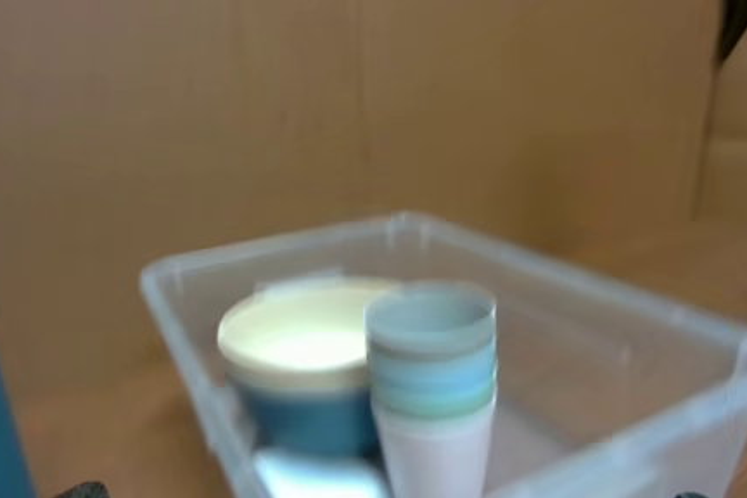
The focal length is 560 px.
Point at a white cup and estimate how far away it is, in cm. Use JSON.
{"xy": [434, 450], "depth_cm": 32.3}
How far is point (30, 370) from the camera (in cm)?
54.8
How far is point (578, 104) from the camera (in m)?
0.809
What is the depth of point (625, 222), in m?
0.944
